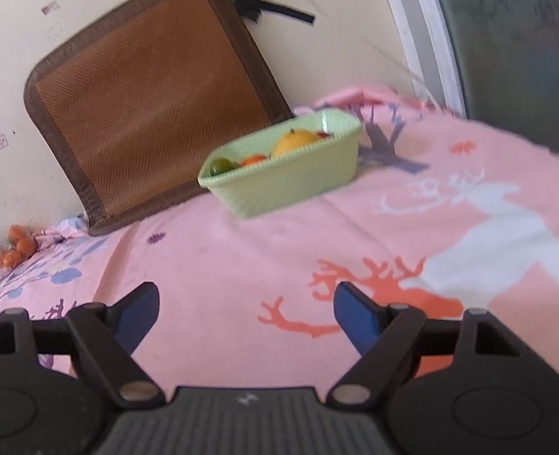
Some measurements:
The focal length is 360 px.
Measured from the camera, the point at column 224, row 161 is thirty-nine centimetres away.
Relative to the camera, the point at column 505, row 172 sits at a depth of twenty-seven centimetres.
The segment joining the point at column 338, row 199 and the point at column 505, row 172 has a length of sixteen centimetres.
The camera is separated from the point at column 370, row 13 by fifty-five centimetres.
